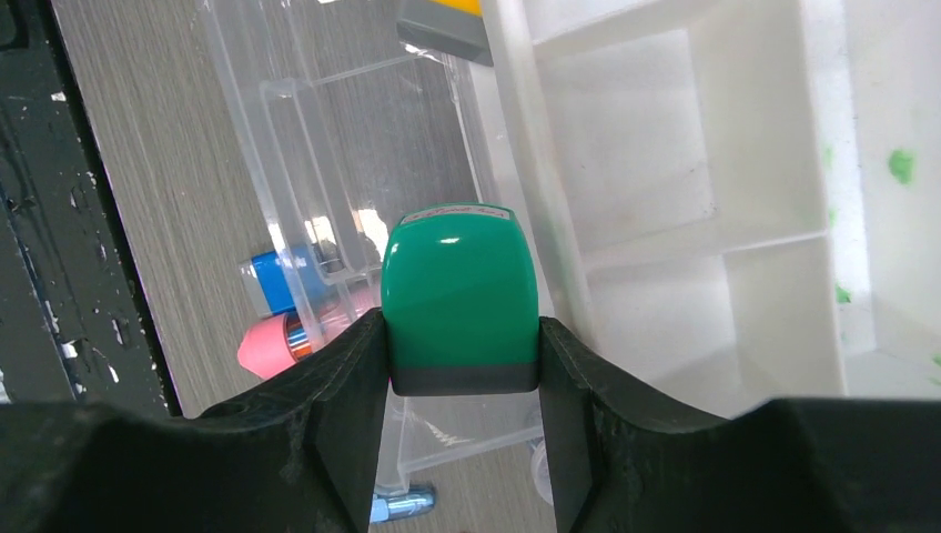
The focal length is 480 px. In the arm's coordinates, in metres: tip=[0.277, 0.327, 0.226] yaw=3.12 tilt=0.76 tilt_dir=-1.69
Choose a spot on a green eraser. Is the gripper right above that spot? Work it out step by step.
Green eraser: at (458, 272)
Where the gripper would land: (463, 322)
Error right in the picture ≈ -0.003 m
Error up in the picture ≈ 0.018 m
Picture right, in the arm's axes = (cos(yaw), sin(yaw)) = (cos(3.12), sin(3.12)) = (-1.000, 0.022)
Picture up, in the arm's axes = (-sin(yaw), cos(yaw)) = (-0.022, -1.000)
Move = error right × picture right + error up × picture up = -0.003 × (-1.000, 0.022) + 0.018 × (-0.022, -1.000) = (0.003, -0.018) m
Goal = tip + move = (0.277, 0.327) + (0.003, -0.018) = (0.280, 0.309) m
Distance to move = √(0.003² + (-0.018)²) = 0.018 m
Lined up (within 0.02 m)? 0.018 < 0.02, so yes
